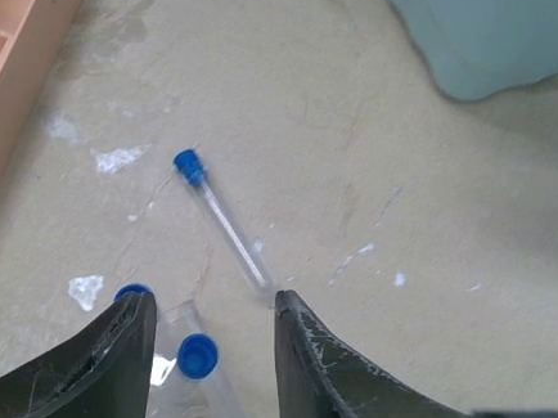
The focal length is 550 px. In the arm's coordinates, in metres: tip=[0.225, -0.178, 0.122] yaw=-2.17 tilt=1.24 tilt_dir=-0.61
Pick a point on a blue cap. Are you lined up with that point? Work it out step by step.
Blue cap: pixel (198, 354)
Spot straight below the gripper: (214, 366)
Offset right in the picture: about -0.005 m
Offset up in the picture: about -0.009 m (measured parallel to the ground, though from here the point appears above the landing spot)
Picture right, in the arm's axes = (cos(yaw), sin(yaw)) = (cos(-2.17), sin(-2.17)) = (-0.564, -0.826)
Picture up, in the arm's axes = (-sin(yaw), cos(yaw)) = (0.826, -0.564)
Move = offset right * picture right + offset up * picture up = -0.005 * (-0.564, -0.826) + (-0.009) * (0.826, -0.564) = (-0.005, 0.009) m
New position = tip + move = (0.225, -0.178) + (-0.005, 0.009) = (0.220, -0.169) m
Distance to move = sqrt((-0.005)^2 + 0.009^2) = 0.010 m
Lined up (within 0.02 m)? 0.010 < 0.02, so yes
